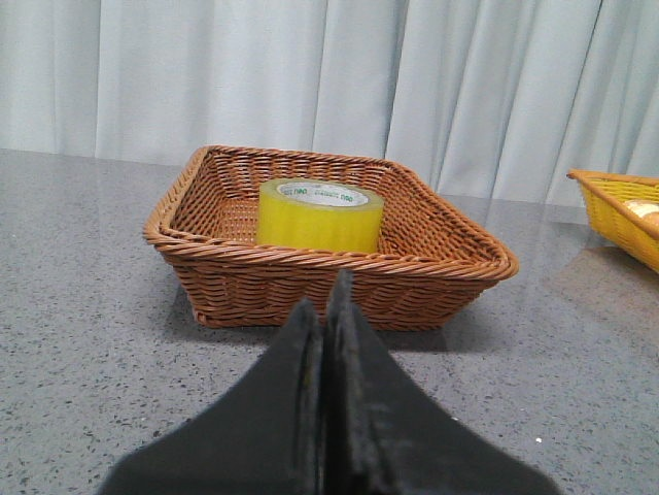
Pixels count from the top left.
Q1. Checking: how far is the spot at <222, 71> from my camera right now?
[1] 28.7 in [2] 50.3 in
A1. 1

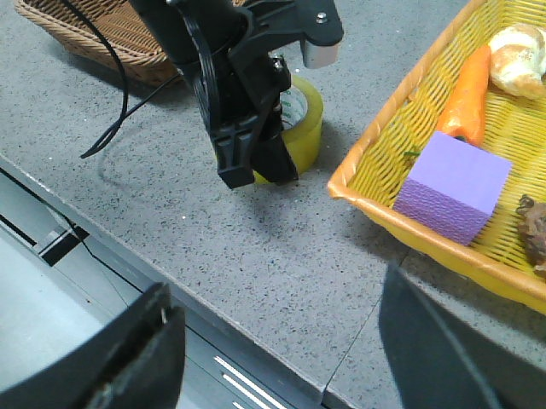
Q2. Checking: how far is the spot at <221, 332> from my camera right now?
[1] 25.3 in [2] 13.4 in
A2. 2

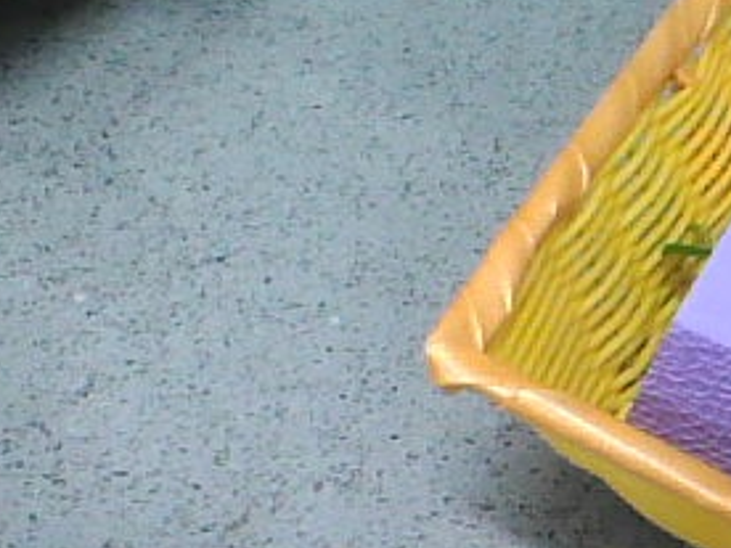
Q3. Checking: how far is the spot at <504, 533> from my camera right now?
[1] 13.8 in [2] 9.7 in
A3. 1

